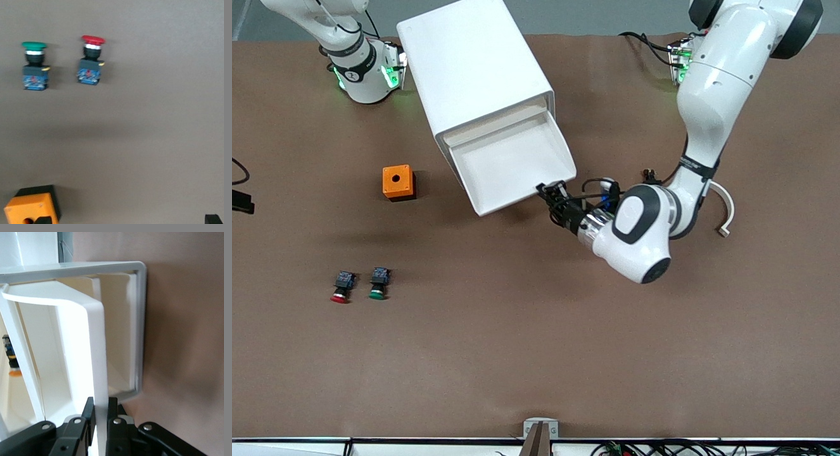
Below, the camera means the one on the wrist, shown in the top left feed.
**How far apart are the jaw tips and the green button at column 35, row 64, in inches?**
14.2

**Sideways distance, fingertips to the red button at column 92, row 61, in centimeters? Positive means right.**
-7.7

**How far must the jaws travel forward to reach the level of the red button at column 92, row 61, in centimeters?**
28.5

